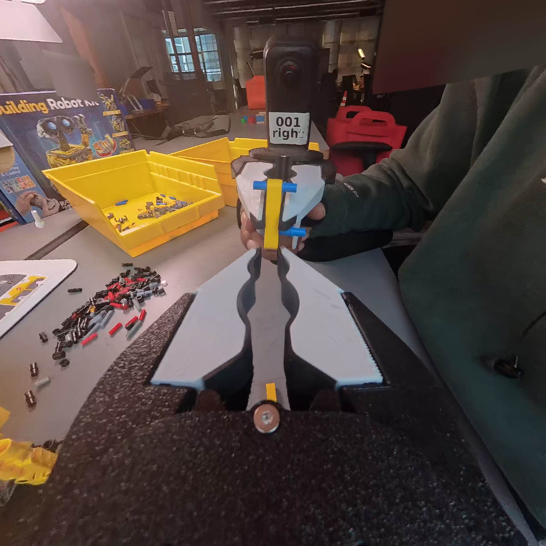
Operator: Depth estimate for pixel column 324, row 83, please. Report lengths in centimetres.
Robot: Around 345.2 cm.
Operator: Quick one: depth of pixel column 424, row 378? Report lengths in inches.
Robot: The camera is 2.5 in from pixel column 424, row 378.
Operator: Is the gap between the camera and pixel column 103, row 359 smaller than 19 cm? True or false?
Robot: false
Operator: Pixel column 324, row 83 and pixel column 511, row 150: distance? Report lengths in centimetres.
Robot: Looks like 431.6 cm.
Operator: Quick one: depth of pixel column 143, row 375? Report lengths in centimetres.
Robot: Around 6.5 cm.
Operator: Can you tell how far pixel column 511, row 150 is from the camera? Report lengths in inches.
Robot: It's roughly 7.2 in from the lens.
